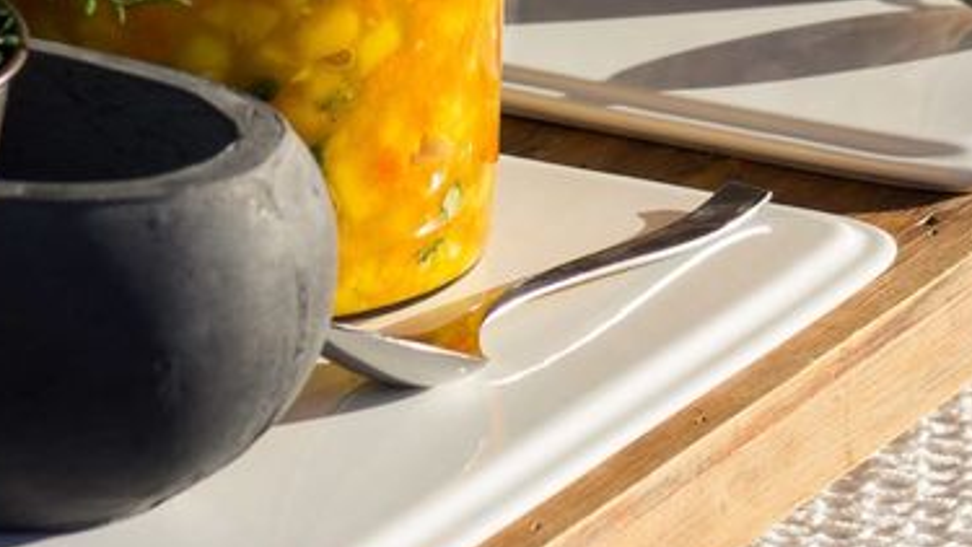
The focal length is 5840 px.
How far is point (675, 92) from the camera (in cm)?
158.8
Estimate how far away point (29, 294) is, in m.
1.295
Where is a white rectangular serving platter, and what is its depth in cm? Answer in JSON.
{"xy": [924, 40], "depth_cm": 163.3}
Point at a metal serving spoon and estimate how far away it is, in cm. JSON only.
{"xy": [475, 314], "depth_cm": 144.8}
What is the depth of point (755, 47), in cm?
162.5
